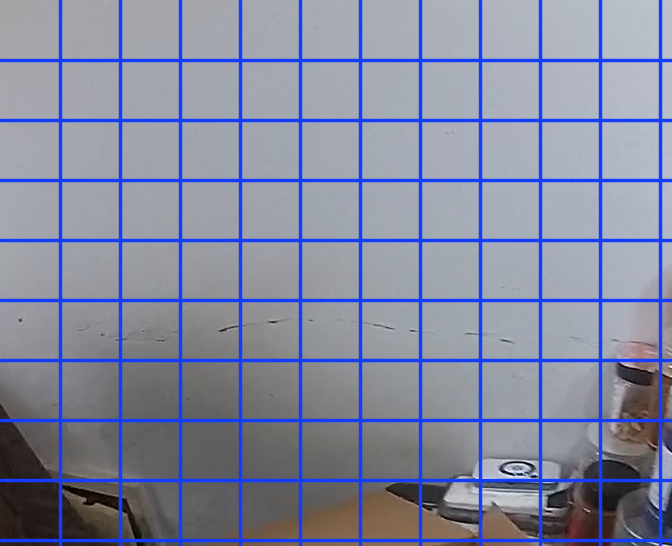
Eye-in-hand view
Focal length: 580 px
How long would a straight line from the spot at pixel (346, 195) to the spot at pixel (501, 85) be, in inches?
7.8 inches.
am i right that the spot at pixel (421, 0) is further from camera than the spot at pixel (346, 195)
No.
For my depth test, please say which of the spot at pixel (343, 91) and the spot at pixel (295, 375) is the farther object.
The spot at pixel (295, 375).
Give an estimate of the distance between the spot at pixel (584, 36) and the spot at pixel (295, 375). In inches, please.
19.8 inches.
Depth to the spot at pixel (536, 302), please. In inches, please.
22.2 inches.
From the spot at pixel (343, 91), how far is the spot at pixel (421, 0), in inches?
4.9 inches.
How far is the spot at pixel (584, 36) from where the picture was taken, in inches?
18.9 inches.
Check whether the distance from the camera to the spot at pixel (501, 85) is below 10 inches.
No.
